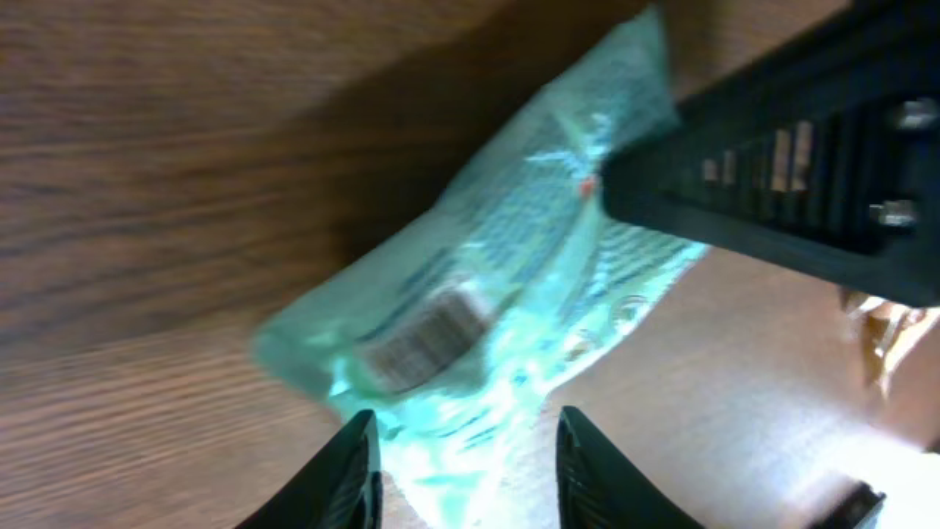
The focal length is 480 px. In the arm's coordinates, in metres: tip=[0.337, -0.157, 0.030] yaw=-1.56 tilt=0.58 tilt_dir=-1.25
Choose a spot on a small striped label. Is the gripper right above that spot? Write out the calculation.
Small striped label: pixel (445, 329)
Where the gripper would land: (442, 409)
Gap right in the picture ≈ 0.002 m
Gap up in the picture ≈ 0.018 m
Picture right, in the arm's axes = (cos(yaw), sin(yaw)) = (cos(-1.56), sin(-1.56)) = (0.011, -1.000)
Picture up, in the arm's axes = (-sin(yaw), cos(yaw)) = (1.000, 0.011)
Move = gap right × picture right + gap up × picture up = 0.002 × (0.011, -1.000) + 0.018 × (1.000, 0.011) = (0.018, -0.002) m
Target = tip + move = (0.337, -0.157) + (0.018, -0.002) = (0.355, -0.159) m
Length of the move = √(0.018² + (-0.002)²) = 0.018 m
Lined up (within 0.02 m)? 0.018 < 0.02, so yes
